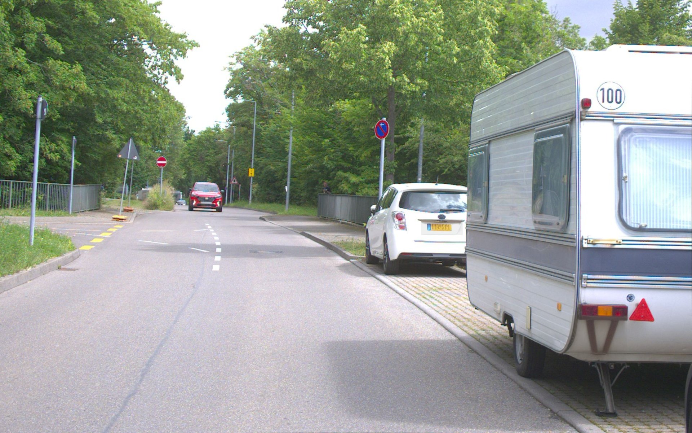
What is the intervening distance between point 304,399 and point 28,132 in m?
37.7

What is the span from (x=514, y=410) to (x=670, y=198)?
196 cm

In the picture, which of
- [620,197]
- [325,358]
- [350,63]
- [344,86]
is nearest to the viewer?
[620,197]

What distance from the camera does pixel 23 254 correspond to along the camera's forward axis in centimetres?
2007

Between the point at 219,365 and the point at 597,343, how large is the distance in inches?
163

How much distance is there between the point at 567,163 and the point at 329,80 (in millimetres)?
21058

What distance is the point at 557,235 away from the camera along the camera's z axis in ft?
28.2

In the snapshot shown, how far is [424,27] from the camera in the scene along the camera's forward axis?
26322 mm

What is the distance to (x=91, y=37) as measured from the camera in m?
48.1

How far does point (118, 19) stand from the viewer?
5027 centimetres

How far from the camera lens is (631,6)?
23.8 meters

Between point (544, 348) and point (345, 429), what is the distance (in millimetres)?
2353

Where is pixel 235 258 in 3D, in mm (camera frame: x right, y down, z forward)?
(-2299, 985, 26203)

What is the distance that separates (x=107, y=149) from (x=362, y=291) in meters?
32.3

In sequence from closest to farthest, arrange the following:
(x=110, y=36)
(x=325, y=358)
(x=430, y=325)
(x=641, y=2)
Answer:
(x=325, y=358) < (x=430, y=325) < (x=641, y=2) < (x=110, y=36)

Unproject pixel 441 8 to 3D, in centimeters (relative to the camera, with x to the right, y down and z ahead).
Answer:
(214, -443, 2710)

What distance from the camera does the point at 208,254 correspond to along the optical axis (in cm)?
2744

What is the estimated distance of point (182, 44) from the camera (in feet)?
174

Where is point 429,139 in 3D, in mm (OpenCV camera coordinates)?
(2511, -2095, 36086)

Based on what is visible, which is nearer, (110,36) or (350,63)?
(350,63)

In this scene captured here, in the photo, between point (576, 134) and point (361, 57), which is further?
point (361, 57)

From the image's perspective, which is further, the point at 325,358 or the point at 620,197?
the point at 325,358

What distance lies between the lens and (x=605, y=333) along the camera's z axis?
7871 mm
